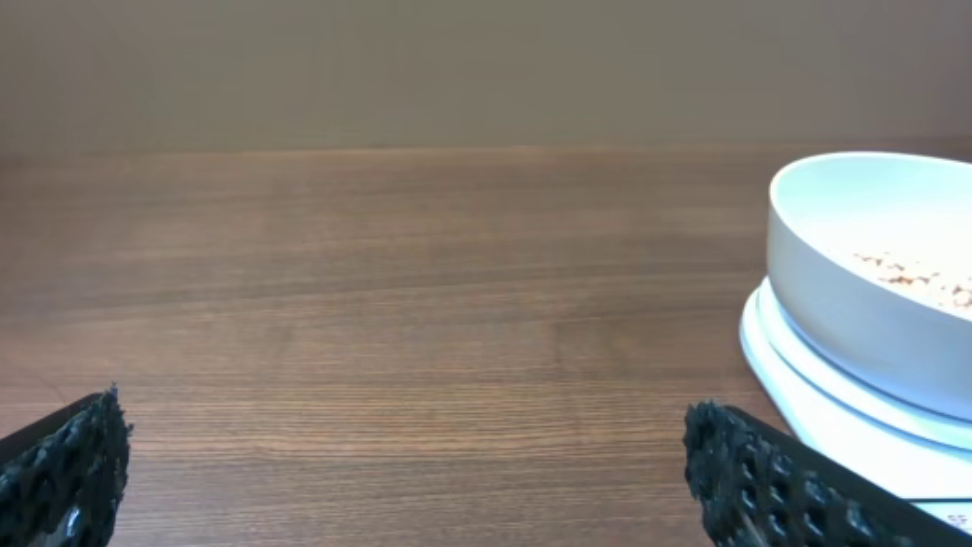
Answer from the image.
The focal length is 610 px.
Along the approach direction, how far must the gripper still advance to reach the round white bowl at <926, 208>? approx. 24.0 cm
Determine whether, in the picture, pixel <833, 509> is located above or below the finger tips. below
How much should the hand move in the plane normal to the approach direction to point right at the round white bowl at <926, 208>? right 28.7 cm, down 7.4 cm
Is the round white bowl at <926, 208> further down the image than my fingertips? no
